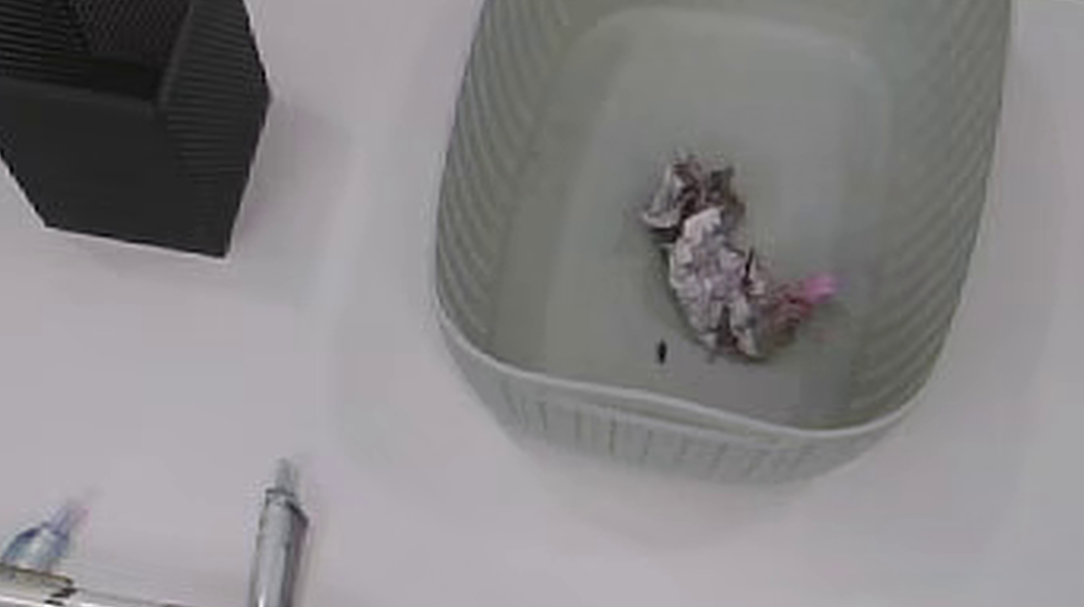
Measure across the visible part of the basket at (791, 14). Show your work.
Real size ≈ 16.0 cm
Edge pixels: (468, 63), (983, 192)
Size in the image = √((983 - 468)² + (192 - 63)²) = 531 px
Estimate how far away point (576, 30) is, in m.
0.57
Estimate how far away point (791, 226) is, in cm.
54.7
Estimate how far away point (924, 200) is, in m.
0.51
